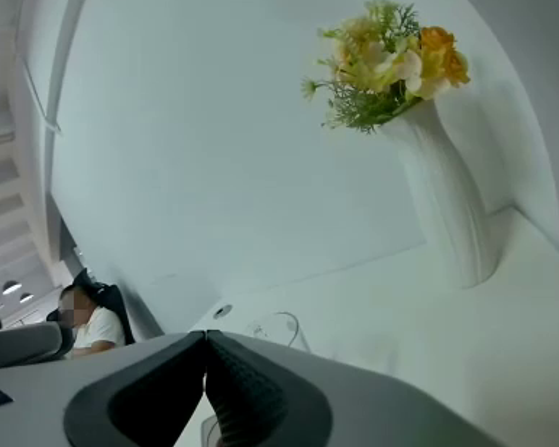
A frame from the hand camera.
Where along the depth axis is the cup @ column 288, row 327, counting from the camera? No need to be exact.
Roughly 24 cm from the viewpoint.
Estimate the camera's range to the surface at column 157, row 152. No need to be exact.
It's roughly 59 cm from the lens.
Next, the distance between the surface at column 13, row 314 and the cup @ column 288, row 327. No need to be exact.
About 670 cm, straight-line.
Compute the depth of the surface at column 391, row 120 in camera coordinates. No need to be exact.
The surface at column 391, row 120 sits about 24 cm away.
What's the distance from my viewpoint to the surface at column 20, row 262? No need to be exact.
260 cm from the camera.
How far away does the surface at column 13, row 314 sit from the point where this was shot? No need to be exact.
It's roughly 243 cm from the lens.
